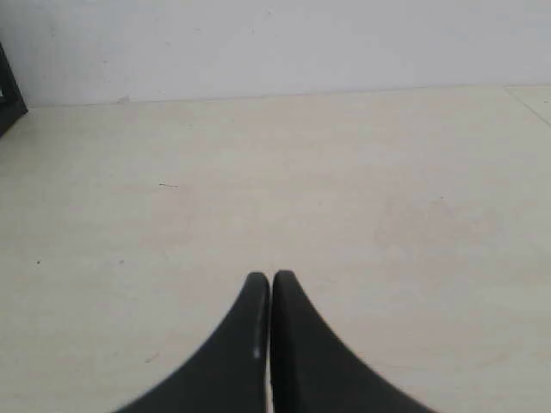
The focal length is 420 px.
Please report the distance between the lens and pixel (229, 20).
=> Roughly 0.603 m from the viewpoint.
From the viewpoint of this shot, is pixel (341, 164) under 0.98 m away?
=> yes
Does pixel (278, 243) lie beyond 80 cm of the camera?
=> no
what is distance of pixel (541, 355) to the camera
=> Pixel (541, 355) sits about 0.279 m away.
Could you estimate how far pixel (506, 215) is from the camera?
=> I'd say 0.400 m.
